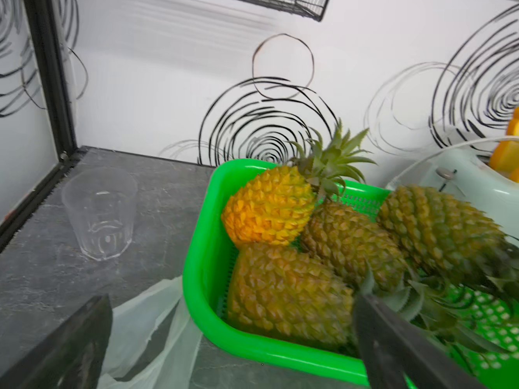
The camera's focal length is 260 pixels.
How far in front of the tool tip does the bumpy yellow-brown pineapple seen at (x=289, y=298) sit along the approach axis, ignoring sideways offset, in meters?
Roughly 0.099 meters ahead of the tips.

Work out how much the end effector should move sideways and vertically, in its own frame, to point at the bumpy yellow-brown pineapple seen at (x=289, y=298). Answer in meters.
Shift 0.054 meters to the right and 0.132 meters down.

